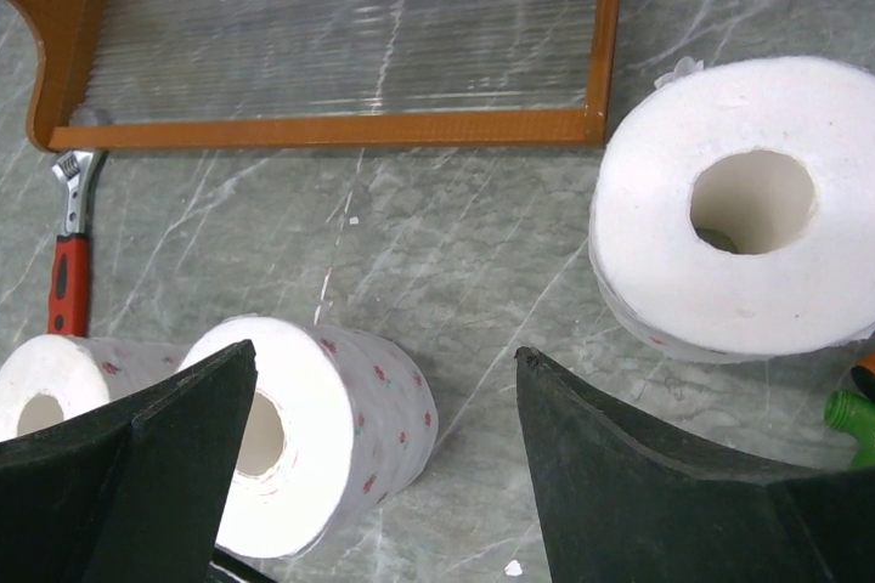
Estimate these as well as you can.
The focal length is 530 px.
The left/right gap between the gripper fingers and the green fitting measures 0.22 metres right.
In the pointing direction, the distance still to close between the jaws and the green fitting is 0.03 metres.
